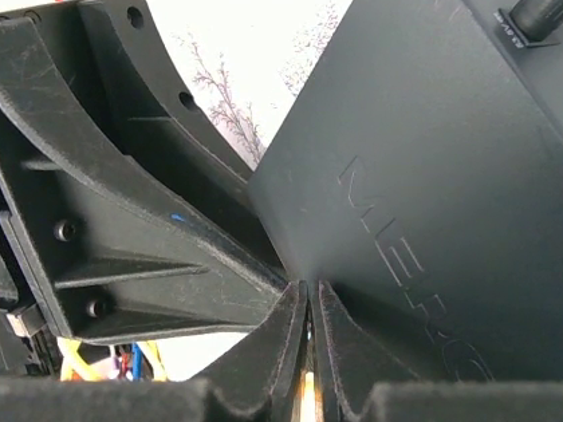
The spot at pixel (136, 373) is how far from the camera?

About 460 mm.

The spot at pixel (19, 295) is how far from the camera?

About 175 mm.

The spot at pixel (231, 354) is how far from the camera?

About 91 mm.

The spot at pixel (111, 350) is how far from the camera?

About 493 mm.

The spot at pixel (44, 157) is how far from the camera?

About 155 mm.

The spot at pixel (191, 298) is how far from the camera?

About 168 mm.

